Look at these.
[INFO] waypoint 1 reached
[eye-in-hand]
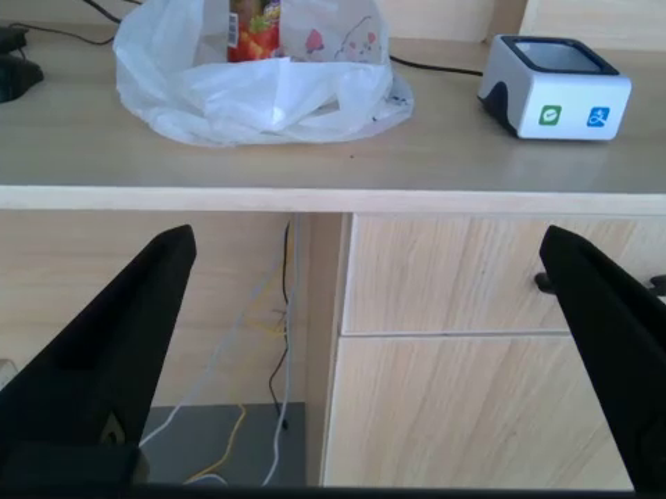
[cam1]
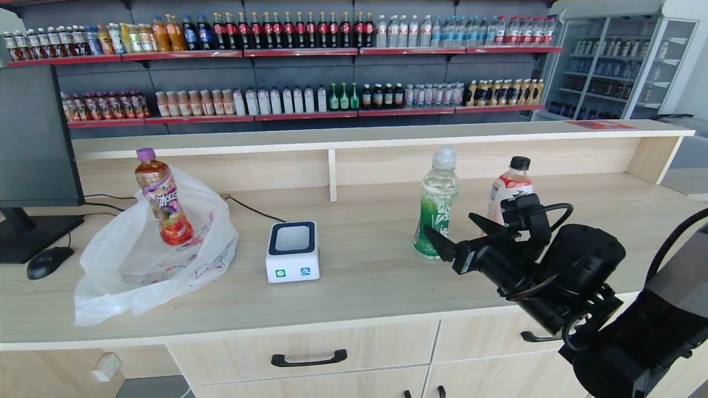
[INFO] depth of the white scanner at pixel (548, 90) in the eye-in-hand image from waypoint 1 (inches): 14.9
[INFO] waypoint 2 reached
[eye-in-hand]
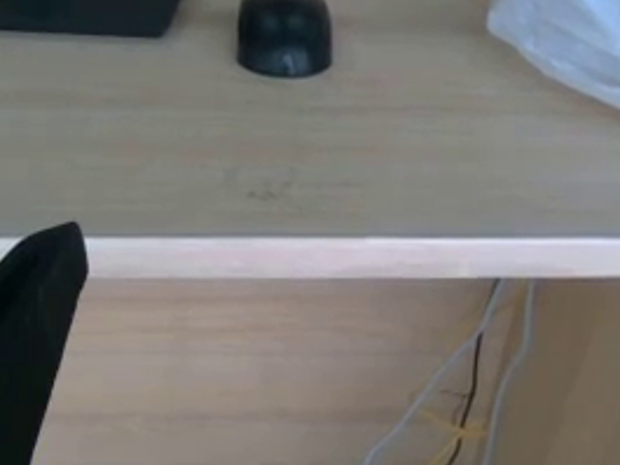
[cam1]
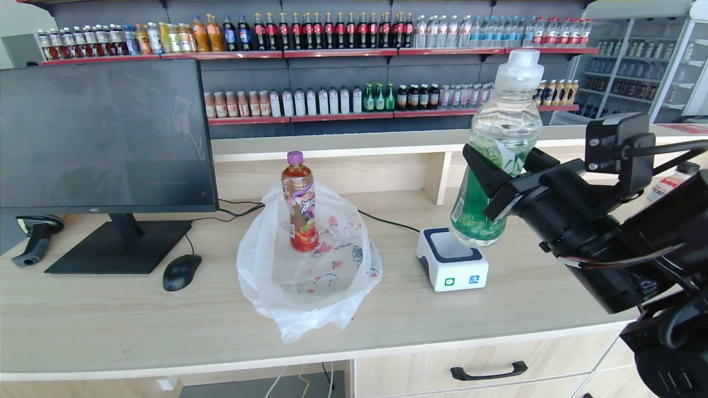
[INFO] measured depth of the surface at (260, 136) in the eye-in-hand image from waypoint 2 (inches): 13.6
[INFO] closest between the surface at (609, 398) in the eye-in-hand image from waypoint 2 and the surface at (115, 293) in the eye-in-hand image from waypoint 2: surface at (609, 398) in the eye-in-hand image from waypoint 2
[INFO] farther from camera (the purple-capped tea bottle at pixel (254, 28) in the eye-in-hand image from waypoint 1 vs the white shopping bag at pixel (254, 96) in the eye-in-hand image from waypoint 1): purple-capped tea bottle
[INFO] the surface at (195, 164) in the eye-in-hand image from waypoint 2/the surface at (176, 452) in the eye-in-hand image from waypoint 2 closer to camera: surface at (195, 164) in the eye-in-hand image from waypoint 2
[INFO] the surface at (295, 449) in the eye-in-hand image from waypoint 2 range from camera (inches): 41.1
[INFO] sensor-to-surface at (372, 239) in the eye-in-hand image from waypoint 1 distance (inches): 13.4
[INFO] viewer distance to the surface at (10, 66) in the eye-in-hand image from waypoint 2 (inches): 15.6
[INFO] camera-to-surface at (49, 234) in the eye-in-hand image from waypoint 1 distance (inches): 34.0
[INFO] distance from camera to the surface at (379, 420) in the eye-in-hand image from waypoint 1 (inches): 19.3
